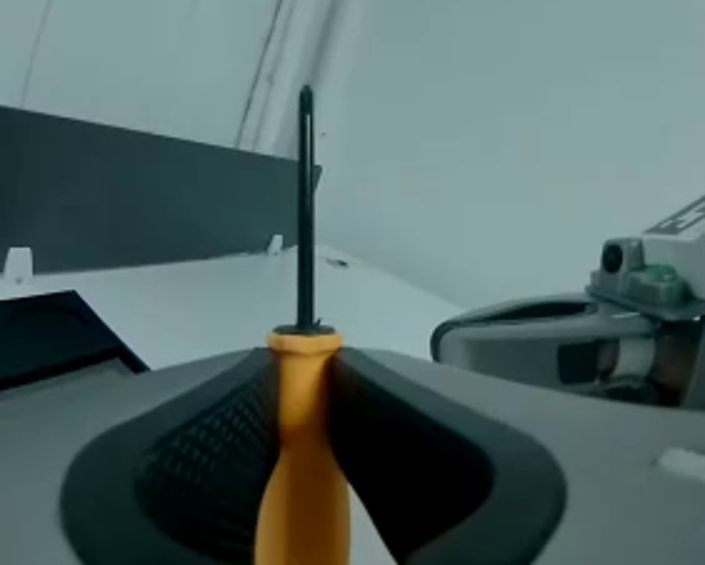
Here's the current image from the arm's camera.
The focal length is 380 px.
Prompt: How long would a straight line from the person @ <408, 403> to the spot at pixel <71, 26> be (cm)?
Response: Person not found.

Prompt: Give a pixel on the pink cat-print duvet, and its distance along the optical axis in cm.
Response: Can't see any pink cat-print duvet.

